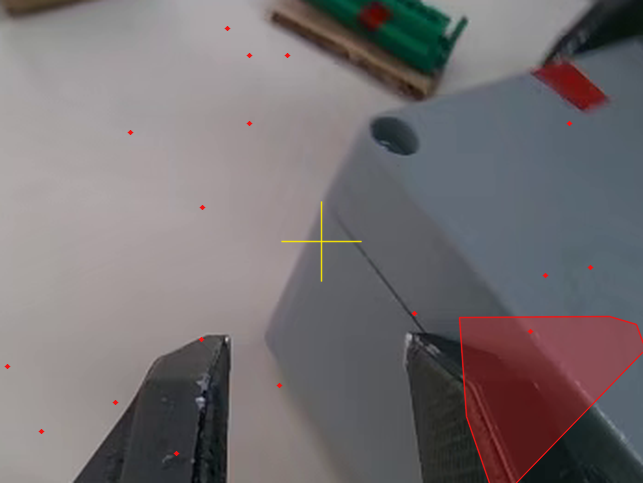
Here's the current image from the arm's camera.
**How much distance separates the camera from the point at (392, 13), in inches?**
8.1 in

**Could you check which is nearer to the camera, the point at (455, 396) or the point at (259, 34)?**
The point at (455, 396)

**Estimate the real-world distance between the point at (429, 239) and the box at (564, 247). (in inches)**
0.7 in

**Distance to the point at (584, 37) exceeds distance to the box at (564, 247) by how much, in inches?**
3.7 in

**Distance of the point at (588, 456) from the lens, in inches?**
3.5 in

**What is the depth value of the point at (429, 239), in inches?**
4.0 in

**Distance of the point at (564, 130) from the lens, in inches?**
4.8 in

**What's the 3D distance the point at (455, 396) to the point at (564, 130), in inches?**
2.2 in

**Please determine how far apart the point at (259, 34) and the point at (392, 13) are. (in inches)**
1.5 in

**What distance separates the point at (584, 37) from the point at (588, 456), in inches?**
5.5 in

